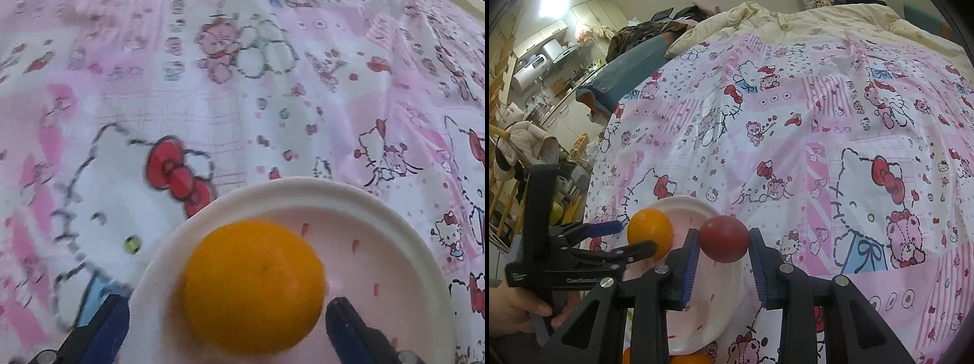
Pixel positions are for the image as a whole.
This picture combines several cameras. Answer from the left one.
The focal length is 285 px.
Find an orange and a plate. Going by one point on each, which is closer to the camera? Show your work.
Orange: pixel (254, 286), depth ≈ 11.0 cm
Plate: pixel (399, 223), depth ≈ 15.6 cm
Comparison: 11.0 < 15.6
Answer: orange
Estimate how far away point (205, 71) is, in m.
0.199
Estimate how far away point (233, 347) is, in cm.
11.7
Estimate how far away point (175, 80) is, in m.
0.192
